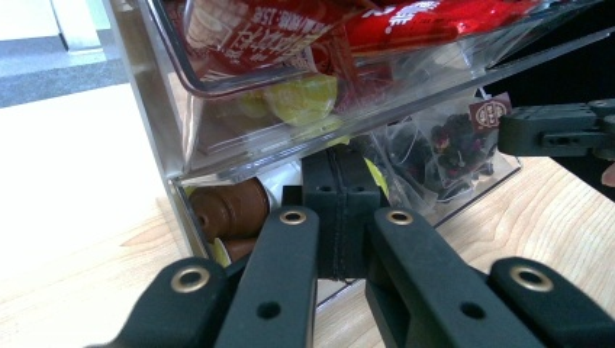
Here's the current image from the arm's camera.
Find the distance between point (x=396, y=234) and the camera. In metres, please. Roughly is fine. Around 0.07 m
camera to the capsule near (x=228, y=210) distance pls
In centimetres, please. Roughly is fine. Around 18 cm
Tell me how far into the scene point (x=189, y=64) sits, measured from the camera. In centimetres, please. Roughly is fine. Around 7 cm
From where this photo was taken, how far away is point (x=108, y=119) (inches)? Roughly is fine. Around 13 in
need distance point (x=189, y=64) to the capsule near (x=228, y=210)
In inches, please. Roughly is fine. Around 5 in
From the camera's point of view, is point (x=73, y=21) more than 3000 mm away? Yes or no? No
